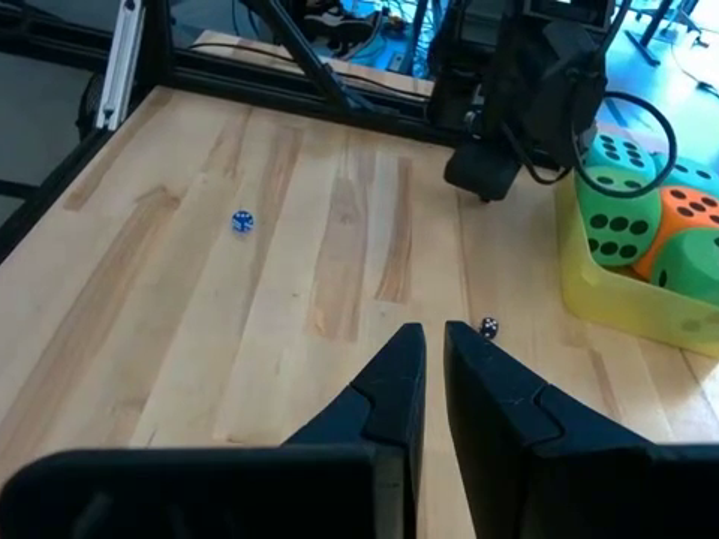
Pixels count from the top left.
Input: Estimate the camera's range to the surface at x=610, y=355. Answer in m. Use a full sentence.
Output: The camera is separated from the surface at x=610, y=355 by 0.424 metres.
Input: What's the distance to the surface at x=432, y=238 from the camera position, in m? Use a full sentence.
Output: The surface at x=432, y=238 appears at a camera distance of 0.495 metres.
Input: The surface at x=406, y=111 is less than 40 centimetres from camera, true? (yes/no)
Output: no
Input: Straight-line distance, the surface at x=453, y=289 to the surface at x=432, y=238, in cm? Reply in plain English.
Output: Straight-line distance, the surface at x=453, y=289 to the surface at x=432, y=238: 6.9 centimetres.
